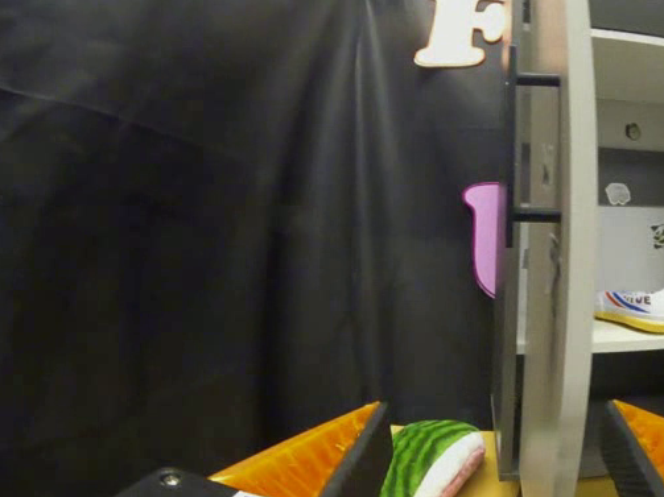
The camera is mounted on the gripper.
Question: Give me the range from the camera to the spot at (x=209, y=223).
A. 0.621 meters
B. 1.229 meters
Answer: A. 0.621 meters

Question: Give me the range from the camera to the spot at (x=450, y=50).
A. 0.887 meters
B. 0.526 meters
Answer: A. 0.887 meters

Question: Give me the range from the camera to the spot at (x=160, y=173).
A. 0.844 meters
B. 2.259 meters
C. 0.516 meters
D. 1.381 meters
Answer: C. 0.516 meters

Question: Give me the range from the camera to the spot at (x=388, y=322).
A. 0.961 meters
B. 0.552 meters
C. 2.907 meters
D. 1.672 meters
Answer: A. 0.961 meters

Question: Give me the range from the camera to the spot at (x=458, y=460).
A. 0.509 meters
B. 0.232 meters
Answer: A. 0.509 meters

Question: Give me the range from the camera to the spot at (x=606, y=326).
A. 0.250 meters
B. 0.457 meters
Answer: B. 0.457 meters

